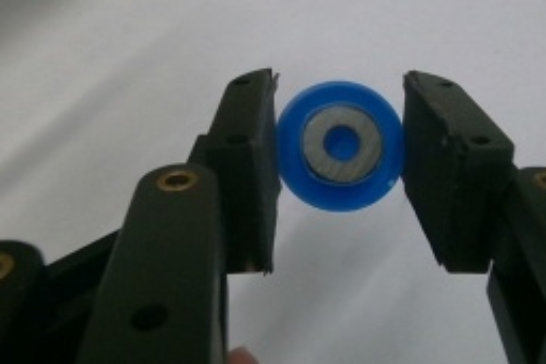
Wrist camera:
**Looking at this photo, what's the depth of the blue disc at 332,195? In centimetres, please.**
The depth is 9.8 cm.

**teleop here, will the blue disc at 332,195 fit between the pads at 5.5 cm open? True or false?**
True

